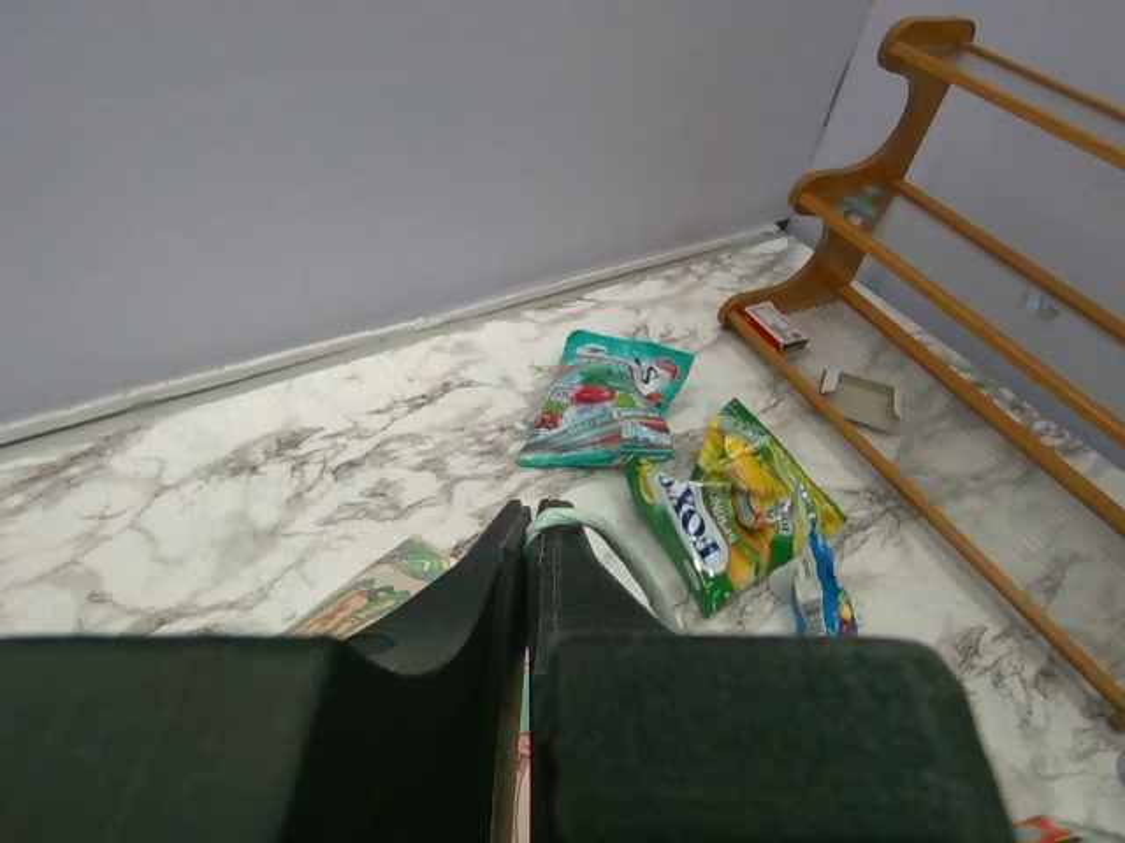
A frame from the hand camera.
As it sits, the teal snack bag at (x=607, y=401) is 5 centimeters tall.
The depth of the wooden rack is 58 centimeters.
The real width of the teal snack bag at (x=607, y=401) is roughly 10 centimeters.
